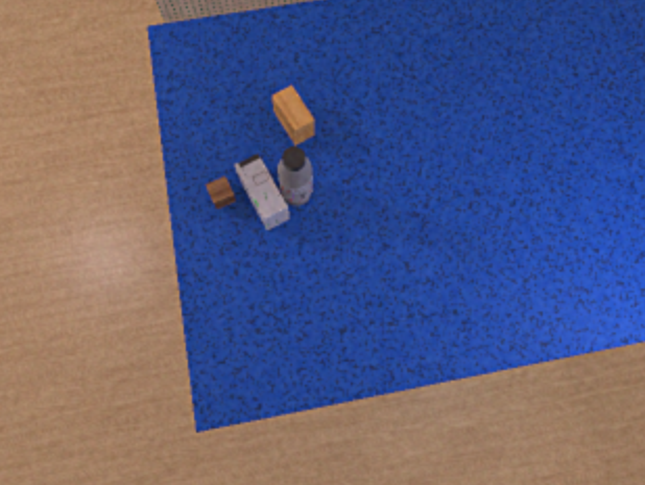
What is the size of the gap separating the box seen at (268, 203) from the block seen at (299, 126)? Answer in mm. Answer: roughly 64 millimeters
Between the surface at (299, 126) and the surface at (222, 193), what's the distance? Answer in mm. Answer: roughly 149 millimeters
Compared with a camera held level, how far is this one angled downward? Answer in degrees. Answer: roughly 77 deg
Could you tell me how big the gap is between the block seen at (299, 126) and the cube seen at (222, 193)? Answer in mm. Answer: roughly 119 millimeters
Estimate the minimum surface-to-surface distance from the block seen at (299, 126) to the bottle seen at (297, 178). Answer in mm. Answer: roughly 52 millimeters
